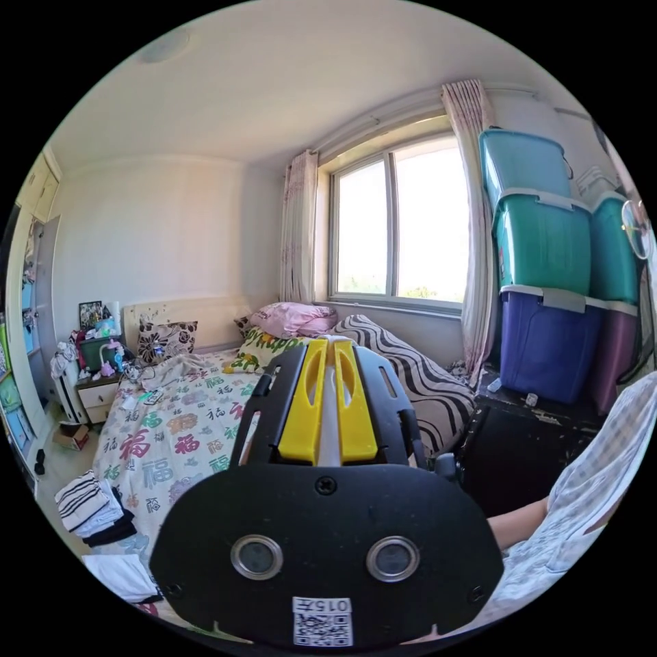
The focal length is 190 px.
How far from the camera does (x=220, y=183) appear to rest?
183.7 centimetres

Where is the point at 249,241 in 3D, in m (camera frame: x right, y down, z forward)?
(-1.144, -1.292, 2.354)

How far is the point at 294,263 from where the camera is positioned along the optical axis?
2.203 metres

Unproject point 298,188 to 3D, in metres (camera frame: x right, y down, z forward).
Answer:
(-0.401, -1.780, 1.923)

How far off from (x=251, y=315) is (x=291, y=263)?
0.832 metres

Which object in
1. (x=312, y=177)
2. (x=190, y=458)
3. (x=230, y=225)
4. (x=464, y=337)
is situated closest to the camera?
(x=190, y=458)

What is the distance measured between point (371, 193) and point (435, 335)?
5.159 ft

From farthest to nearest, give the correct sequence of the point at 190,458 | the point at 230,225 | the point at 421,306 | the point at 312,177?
the point at 230,225
the point at 312,177
the point at 421,306
the point at 190,458

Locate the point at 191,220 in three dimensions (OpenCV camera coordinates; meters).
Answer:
(-1.748, -1.427, 1.768)

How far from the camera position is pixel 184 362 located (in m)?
1.490

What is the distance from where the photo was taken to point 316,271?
2.140 meters

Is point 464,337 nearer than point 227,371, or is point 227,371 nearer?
point 464,337

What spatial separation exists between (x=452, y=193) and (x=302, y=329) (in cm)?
178.7

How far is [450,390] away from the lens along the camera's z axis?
0.799 m

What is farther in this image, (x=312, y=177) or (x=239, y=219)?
(x=239, y=219)

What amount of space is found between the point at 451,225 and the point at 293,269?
1.752m

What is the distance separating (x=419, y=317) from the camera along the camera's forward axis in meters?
1.339

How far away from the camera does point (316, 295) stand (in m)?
2.212

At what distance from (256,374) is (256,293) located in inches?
55.33

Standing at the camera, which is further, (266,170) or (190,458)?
(266,170)

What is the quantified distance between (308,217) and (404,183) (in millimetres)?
1101

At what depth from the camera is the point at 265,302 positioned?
265.8cm

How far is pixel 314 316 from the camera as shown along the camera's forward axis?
1.805m
